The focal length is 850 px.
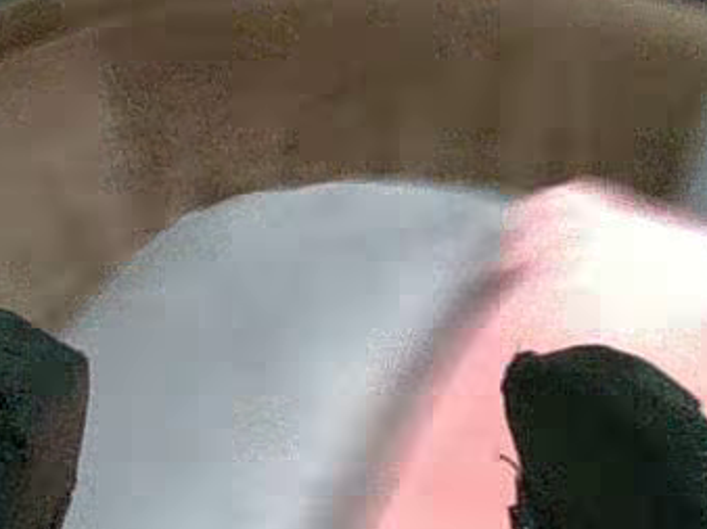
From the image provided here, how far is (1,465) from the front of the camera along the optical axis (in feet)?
0.219

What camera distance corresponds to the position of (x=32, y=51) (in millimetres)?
511

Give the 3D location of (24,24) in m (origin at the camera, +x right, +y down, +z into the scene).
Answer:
(-0.207, -0.152, 0.514)

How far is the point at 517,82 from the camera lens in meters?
0.599

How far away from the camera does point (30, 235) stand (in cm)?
48.4

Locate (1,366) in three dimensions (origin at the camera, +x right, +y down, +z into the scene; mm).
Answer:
(-34, 10, 79)

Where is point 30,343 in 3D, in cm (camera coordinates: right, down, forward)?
(-3.4, 0.8, 8.5)

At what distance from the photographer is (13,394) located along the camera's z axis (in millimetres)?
75

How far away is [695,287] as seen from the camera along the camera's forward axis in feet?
1.203

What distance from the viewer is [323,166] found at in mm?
585

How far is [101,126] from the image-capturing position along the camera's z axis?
529mm

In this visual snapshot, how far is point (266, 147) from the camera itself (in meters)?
0.579
